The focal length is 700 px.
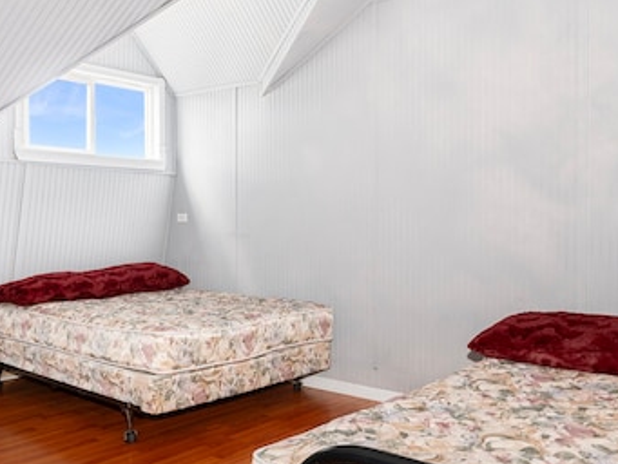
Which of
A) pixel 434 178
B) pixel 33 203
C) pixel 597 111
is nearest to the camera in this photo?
pixel 597 111

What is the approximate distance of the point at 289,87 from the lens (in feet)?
15.9

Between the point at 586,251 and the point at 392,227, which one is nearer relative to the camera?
the point at 586,251

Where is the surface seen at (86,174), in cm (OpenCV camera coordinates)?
(-163, -42, 514)

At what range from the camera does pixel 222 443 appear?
369 cm

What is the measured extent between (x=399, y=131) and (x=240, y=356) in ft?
5.34

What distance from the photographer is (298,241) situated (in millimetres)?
4845

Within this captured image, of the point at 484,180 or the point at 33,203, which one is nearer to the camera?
the point at 484,180

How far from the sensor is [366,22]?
4393 mm

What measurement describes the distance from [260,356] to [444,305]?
1.10 m

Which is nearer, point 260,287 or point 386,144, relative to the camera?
point 386,144

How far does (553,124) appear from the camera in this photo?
3.63 m

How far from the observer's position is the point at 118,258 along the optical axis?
553cm

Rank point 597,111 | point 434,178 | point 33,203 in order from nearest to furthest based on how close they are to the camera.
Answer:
point 597,111 < point 434,178 < point 33,203

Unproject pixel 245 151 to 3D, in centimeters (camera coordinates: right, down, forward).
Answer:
(-47, -60, 515)

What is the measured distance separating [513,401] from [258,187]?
2.90 metres

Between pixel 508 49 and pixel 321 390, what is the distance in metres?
2.44

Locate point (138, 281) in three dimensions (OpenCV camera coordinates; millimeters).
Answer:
(-1225, 348, 5133)

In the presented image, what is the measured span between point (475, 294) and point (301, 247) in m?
1.33

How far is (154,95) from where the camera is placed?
5.62m

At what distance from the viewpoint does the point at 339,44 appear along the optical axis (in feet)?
14.9

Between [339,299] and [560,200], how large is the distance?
1.60 metres

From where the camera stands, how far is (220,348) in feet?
12.7
